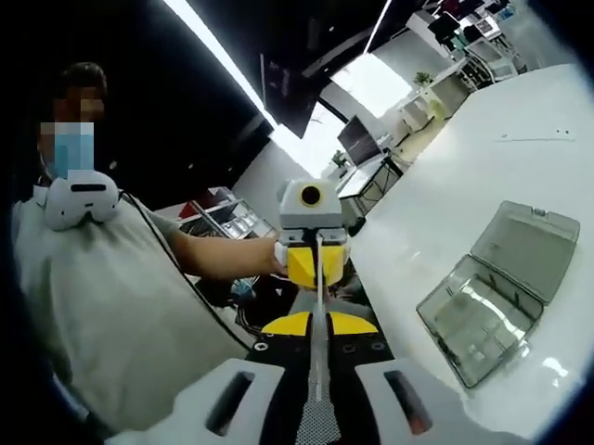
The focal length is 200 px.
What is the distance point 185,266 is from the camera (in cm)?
35.3

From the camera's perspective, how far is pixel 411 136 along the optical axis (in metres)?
3.898

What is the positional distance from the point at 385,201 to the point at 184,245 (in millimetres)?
730

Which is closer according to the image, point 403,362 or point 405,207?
point 403,362

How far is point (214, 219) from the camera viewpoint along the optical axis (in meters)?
2.561

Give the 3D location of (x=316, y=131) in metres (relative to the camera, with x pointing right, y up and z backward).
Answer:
(0.094, 2.119, -4.014)

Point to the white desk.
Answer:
[521, 167]

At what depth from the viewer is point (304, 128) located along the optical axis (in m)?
1.045

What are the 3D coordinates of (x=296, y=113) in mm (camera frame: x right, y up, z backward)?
(-89, 619, -948)

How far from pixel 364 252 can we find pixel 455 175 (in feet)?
1.258

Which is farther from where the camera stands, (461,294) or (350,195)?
(350,195)

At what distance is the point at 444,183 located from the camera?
48.0cm

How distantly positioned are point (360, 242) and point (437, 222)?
33.1 cm

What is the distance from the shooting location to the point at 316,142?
4.077 m

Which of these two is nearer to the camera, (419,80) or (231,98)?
(231,98)

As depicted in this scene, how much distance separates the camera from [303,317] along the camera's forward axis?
0.323 ft

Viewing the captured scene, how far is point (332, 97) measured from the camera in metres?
3.996

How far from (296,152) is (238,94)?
1.952 m

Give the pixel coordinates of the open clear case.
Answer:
(497, 289)
